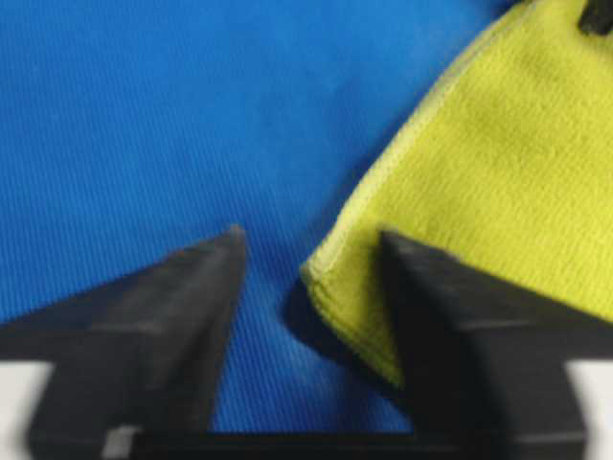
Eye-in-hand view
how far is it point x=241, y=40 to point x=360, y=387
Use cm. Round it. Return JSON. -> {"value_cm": 10}
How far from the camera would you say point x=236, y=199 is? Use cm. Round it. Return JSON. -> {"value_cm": 16}
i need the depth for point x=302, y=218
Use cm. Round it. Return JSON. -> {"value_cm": 16}
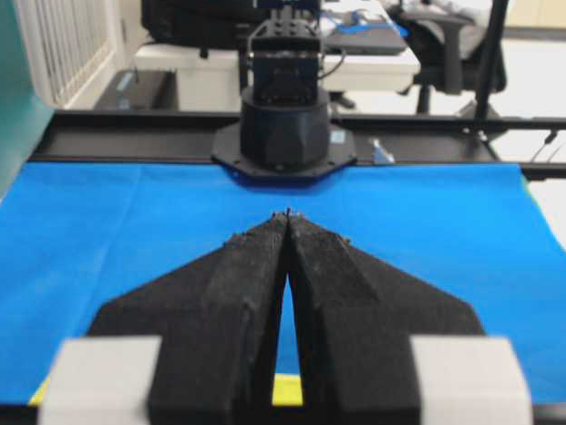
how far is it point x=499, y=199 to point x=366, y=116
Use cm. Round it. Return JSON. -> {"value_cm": 29}
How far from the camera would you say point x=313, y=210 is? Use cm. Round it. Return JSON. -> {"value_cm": 72}
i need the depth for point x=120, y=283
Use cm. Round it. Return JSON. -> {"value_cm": 60}
